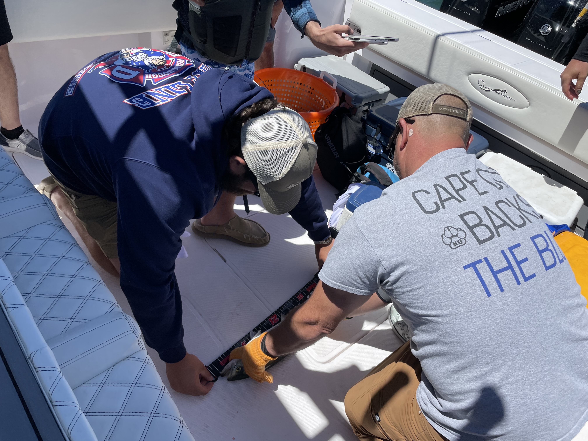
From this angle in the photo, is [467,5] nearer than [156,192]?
No

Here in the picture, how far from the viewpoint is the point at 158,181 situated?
110 cm

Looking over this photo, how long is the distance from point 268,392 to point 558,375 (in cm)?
103

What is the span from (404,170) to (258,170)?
21.5 inches

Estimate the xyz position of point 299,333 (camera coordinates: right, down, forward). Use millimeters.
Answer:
(19, 403, 1417)

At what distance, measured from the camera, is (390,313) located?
1.94 meters

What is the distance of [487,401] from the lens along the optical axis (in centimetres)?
106

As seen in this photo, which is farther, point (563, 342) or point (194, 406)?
point (194, 406)

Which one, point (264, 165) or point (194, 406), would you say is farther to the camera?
point (194, 406)

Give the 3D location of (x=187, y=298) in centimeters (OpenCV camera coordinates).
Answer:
(-51, 37, 189)

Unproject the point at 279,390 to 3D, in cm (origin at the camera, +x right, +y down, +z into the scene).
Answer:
(-6, 70, 164)

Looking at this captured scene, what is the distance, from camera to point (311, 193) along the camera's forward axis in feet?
5.62

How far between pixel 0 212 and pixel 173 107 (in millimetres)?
669

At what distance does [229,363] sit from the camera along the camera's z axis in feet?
5.42

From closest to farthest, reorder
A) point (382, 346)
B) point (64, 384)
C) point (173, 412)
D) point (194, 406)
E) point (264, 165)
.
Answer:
point (64, 384), point (173, 412), point (264, 165), point (194, 406), point (382, 346)

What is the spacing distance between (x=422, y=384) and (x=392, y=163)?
130 centimetres

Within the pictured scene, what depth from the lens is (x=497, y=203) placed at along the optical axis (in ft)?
3.64

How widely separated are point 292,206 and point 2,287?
2.79ft

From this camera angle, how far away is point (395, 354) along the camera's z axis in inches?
62.0

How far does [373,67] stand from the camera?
10.2 feet

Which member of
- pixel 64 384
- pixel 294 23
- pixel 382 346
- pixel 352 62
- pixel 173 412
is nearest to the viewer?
pixel 64 384

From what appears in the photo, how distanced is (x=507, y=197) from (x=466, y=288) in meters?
0.33

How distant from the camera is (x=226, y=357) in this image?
1699 millimetres
